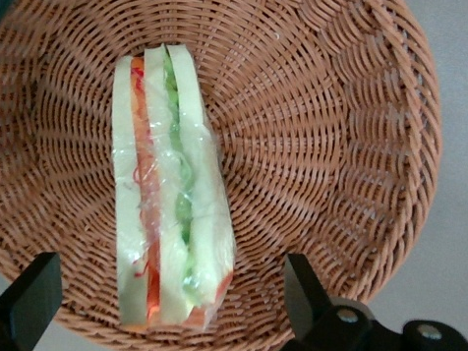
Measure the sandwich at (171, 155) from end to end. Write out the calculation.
True size ≈ 14.7 cm
Opposite edges: (168, 45), (178, 323)
Apparent size = √((178 − 168)² + (323 − 45)²) = 278 px
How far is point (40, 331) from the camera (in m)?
0.13
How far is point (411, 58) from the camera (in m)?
0.19
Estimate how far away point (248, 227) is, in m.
0.27
